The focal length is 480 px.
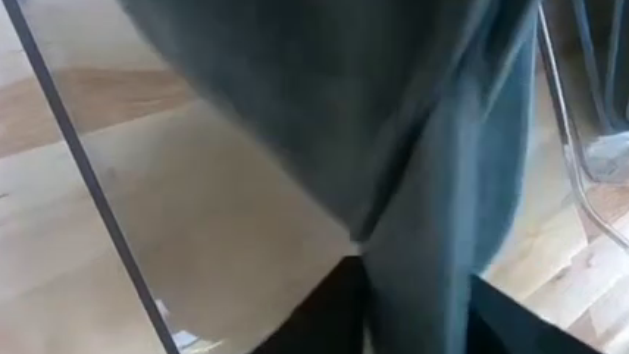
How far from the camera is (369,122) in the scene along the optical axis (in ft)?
0.310

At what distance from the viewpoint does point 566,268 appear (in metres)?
0.322

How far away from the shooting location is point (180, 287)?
19.8 centimetres

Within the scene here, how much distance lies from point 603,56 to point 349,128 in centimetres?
27.7

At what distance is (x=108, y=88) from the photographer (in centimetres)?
19.1

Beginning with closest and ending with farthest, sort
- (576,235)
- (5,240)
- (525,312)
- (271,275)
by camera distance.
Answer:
(525,312) → (5,240) → (271,275) → (576,235)

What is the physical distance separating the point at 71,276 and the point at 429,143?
0.152 meters

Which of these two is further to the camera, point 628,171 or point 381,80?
point 628,171

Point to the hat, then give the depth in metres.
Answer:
[410, 229], 0.086 metres

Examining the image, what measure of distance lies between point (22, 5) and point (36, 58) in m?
0.018

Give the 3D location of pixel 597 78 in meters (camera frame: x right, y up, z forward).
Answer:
(0.194, 0.068, 0.307)

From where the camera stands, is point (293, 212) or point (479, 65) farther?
point (293, 212)

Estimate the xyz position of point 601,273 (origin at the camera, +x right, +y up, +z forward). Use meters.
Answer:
(0.226, -0.076, 0.344)

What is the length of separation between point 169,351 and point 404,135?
0.152 meters

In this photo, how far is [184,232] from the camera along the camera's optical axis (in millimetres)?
200

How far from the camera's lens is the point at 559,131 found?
0.325 metres

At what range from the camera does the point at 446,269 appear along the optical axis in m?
0.081

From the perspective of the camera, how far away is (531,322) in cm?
7.0
